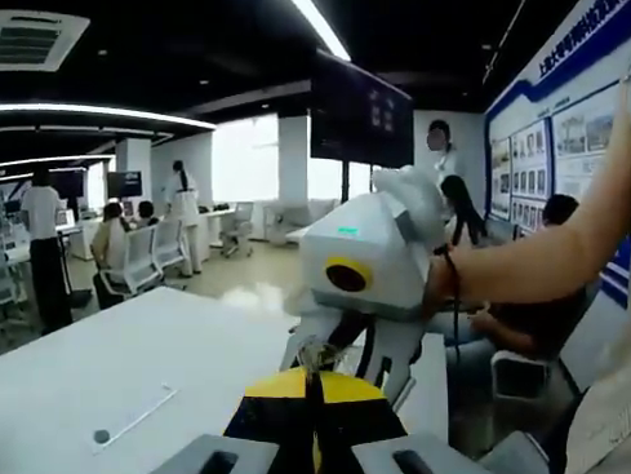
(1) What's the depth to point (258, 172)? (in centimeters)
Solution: 528.0 centimeters
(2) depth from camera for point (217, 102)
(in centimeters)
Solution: 422.1 centimeters
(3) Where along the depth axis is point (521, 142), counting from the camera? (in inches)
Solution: 90.0 inches
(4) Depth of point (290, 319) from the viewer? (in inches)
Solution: 34.5 inches
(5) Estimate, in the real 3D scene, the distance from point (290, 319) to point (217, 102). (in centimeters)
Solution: 458.7 centimeters
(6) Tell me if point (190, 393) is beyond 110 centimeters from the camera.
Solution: No
